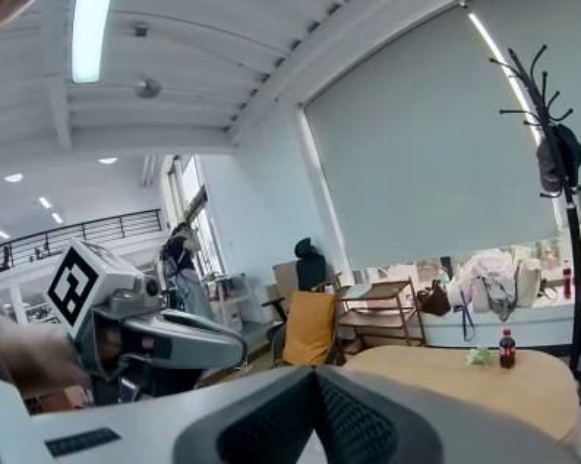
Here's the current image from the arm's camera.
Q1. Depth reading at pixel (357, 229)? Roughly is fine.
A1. 2.0 m

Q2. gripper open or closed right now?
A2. It looks closed, with the two fingertips meeting in the middle.

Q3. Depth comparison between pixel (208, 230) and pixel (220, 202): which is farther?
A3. pixel (208, 230)

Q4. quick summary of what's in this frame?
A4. A tilted wide-angle view of a bright, high-ceilinged room with a wooden table holding a dark drink bottle, an orange-draped chair, a large window shade, a coat rack, and a handheld device with a square marker at left.

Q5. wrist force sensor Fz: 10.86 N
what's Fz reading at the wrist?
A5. 10.86 N

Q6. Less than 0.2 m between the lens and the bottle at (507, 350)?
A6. no

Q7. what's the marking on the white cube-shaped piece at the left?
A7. black and white square fiducial-style pattern

